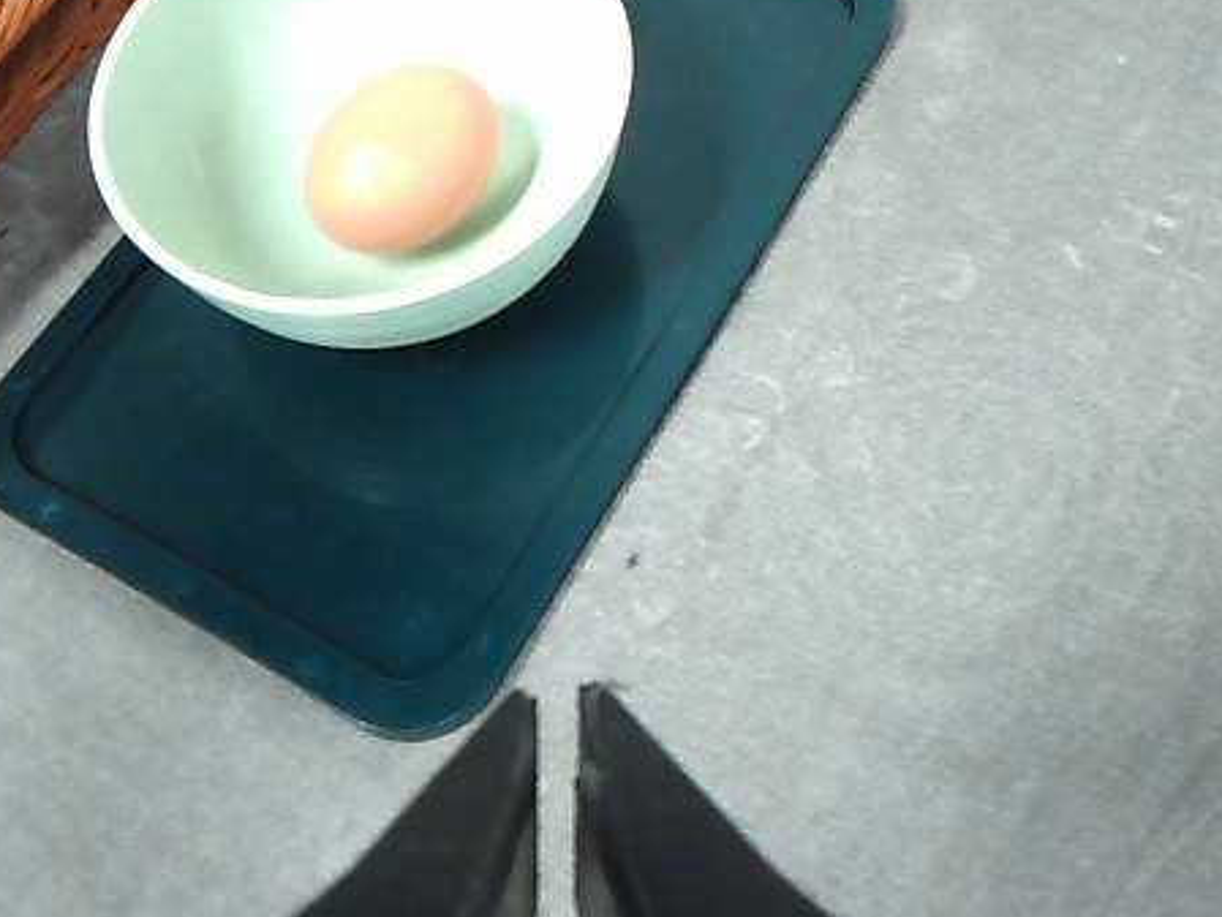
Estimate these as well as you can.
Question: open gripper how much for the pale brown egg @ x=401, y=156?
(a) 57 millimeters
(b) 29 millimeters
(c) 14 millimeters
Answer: a

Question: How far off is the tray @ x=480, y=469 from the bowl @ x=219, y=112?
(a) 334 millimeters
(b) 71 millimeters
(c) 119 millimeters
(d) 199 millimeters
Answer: c

